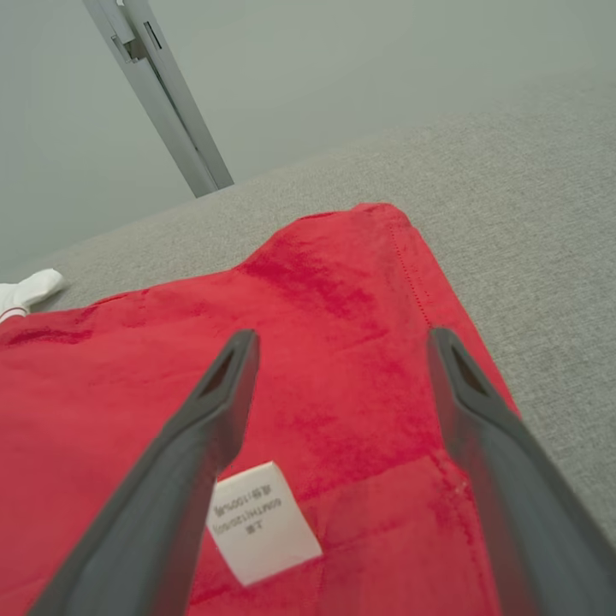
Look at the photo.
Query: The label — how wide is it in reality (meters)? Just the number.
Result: 0.026
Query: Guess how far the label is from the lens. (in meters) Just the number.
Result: 0.122
